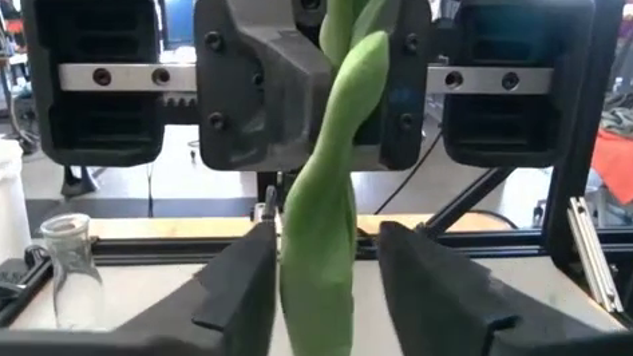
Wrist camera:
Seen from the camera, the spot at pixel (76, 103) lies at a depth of 0.143 m.
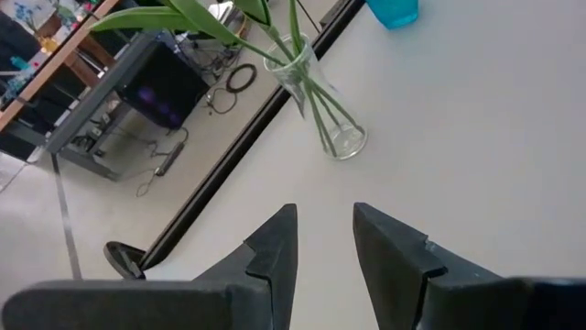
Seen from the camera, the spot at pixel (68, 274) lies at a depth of 2.125 m.
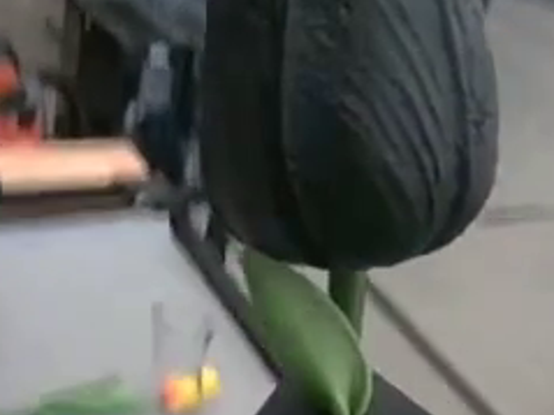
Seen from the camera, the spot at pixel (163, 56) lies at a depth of 2.355 m.
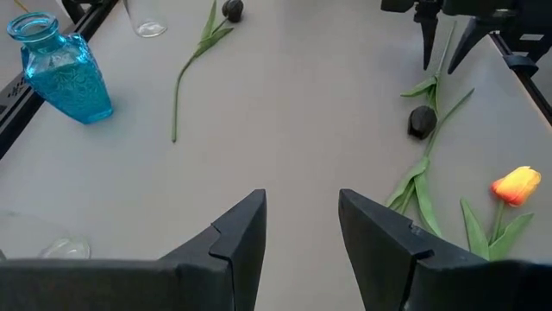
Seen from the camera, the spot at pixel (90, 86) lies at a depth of 0.341 m.
